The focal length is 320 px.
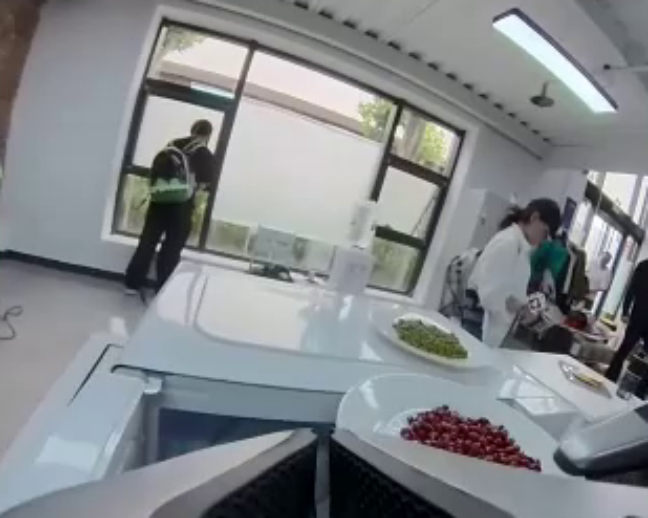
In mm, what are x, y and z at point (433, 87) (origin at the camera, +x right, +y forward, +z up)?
(1153, 3094, 1849)

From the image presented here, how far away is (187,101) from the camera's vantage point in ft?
9.57

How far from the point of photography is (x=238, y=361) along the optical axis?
0.23 meters

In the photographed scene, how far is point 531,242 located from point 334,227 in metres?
2.33

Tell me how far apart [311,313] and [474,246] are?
338.3cm

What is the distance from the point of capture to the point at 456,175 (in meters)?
3.75

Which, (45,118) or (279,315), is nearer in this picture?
(279,315)

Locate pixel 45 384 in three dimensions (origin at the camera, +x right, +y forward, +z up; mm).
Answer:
(-1623, 1409, -706)

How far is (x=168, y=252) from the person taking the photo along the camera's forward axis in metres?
2.74

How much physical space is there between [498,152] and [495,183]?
0.40 m

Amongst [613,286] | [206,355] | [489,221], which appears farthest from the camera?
[613,286]

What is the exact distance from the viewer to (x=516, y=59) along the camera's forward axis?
2.32 metres

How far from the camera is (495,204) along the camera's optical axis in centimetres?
325.0

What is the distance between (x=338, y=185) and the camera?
353.3 centimetres

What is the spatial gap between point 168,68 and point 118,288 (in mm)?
2258

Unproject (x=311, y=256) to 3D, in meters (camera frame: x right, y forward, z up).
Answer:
(-0.145, 3.646, 0.024)

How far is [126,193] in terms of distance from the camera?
2952 millimetres

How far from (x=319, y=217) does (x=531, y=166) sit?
2976mm

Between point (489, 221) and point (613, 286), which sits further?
point (613, 286)

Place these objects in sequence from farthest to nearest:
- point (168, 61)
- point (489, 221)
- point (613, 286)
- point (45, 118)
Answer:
point (613, 286)
point (489, 221)
point (168, 61)
point (45, 118)

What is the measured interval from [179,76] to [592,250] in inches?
267.99

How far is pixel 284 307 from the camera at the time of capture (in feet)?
1.23

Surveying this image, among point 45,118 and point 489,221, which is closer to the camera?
point 45,118
